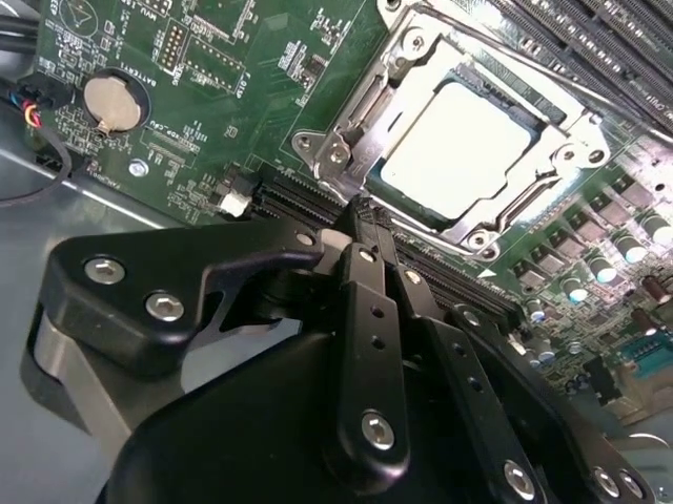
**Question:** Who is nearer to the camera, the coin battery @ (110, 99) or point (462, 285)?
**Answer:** coin battery @ (110, 99)

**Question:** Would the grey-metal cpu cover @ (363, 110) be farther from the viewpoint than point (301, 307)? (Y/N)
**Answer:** Y

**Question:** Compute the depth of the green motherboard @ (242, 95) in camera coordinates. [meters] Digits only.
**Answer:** 0.149

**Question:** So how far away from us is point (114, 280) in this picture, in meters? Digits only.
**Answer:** 0.069

